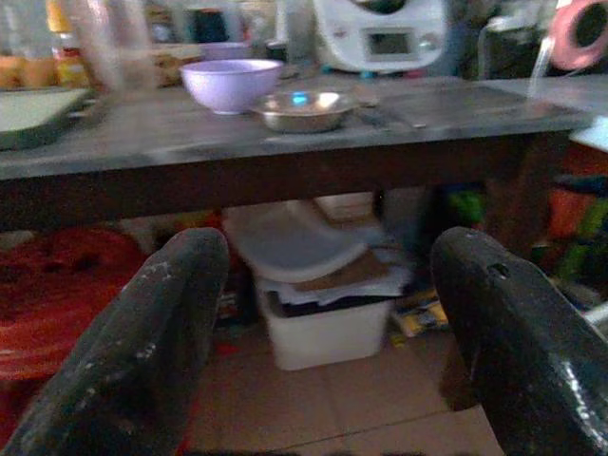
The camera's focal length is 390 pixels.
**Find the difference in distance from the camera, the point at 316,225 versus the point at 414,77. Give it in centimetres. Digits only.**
21.3

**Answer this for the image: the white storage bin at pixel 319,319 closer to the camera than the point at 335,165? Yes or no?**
no

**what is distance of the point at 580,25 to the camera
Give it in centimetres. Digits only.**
76.8

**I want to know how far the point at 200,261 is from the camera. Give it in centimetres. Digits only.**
8.1

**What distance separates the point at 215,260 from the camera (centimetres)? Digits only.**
9.2

